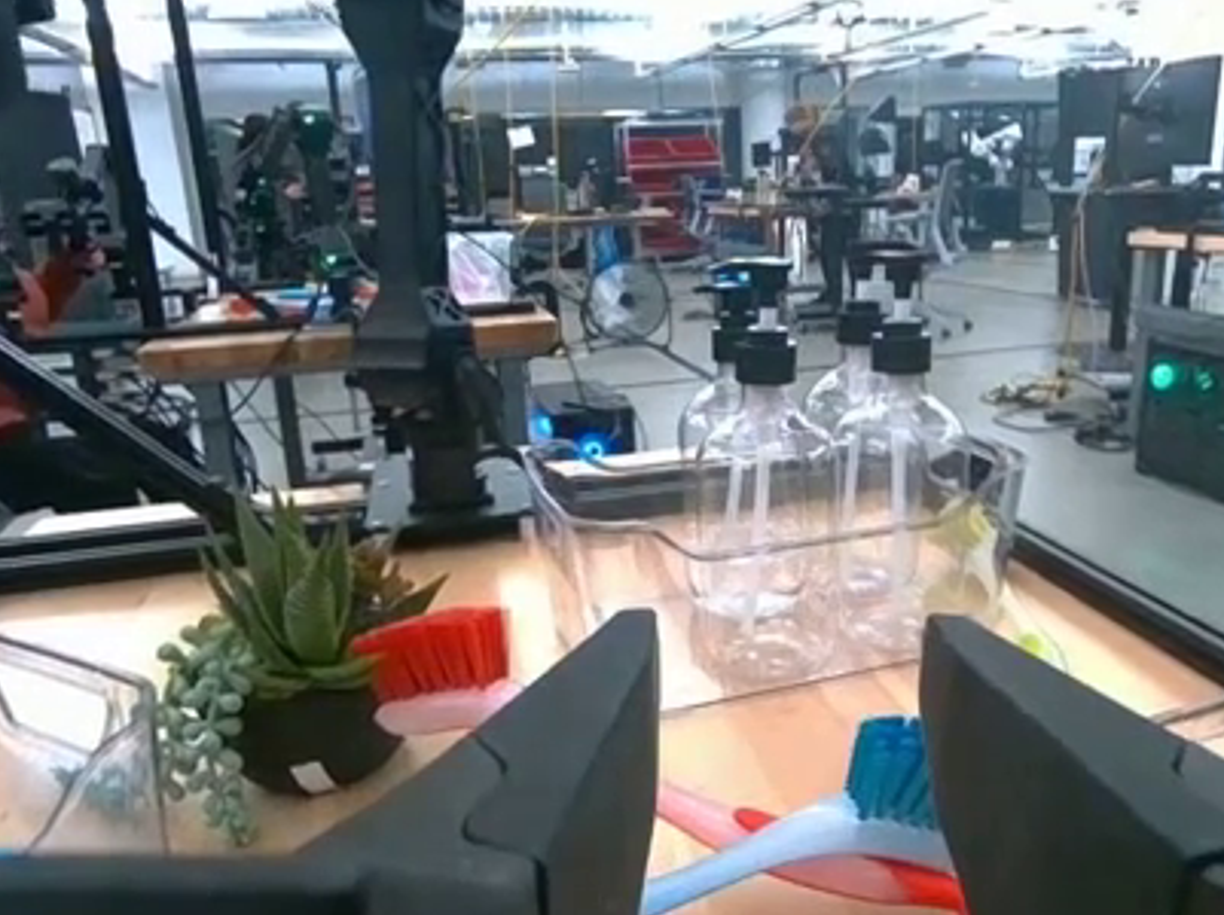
> After releasing the blue brush @ <874, 821>, which way in the camera image should the wrist move to get to the red-tipped brush @ <441, 687>, right or left?
Options: right | left
left
> To carry the blue brush @ <874, 821> over to the red-tipped brush @ <441, 687>, should the arm head toward the left side of the frame?
Options: no | yes
yes
